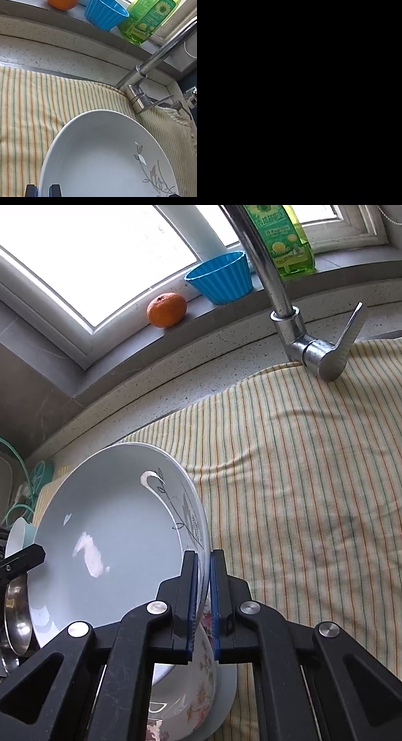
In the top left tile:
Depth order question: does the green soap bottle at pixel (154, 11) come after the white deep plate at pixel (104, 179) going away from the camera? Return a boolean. True
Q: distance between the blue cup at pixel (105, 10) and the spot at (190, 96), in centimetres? About 29.6cm
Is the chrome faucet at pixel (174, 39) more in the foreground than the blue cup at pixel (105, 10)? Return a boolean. True
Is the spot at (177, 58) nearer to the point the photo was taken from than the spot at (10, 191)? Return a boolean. False
